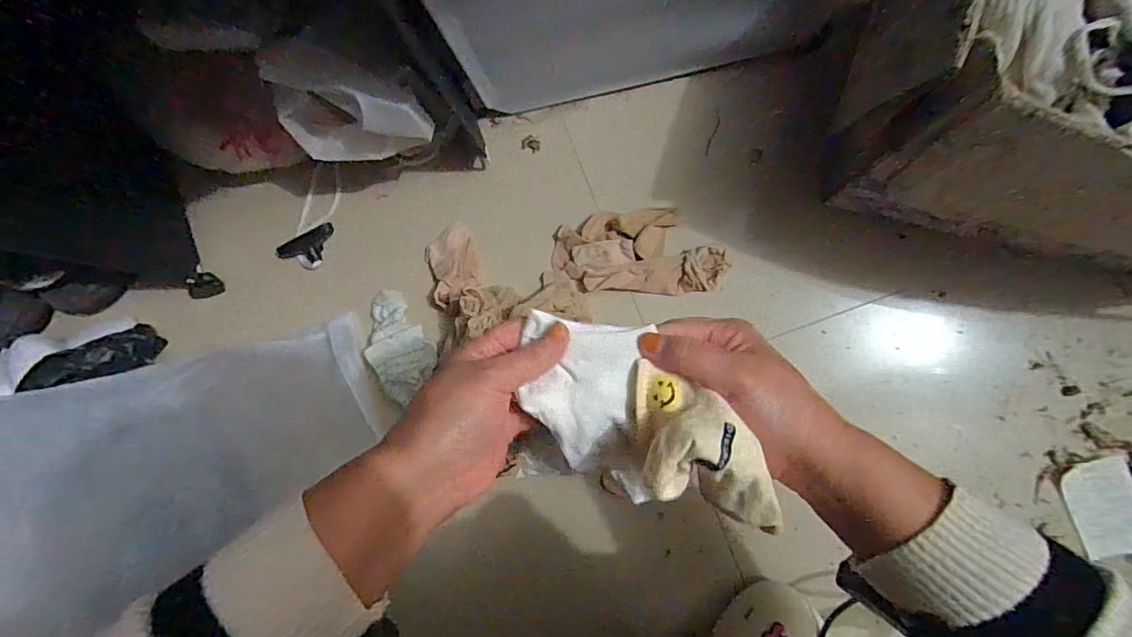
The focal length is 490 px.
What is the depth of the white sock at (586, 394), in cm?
30.6
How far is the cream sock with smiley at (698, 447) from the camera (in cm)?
26.6
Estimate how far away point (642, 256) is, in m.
0.509
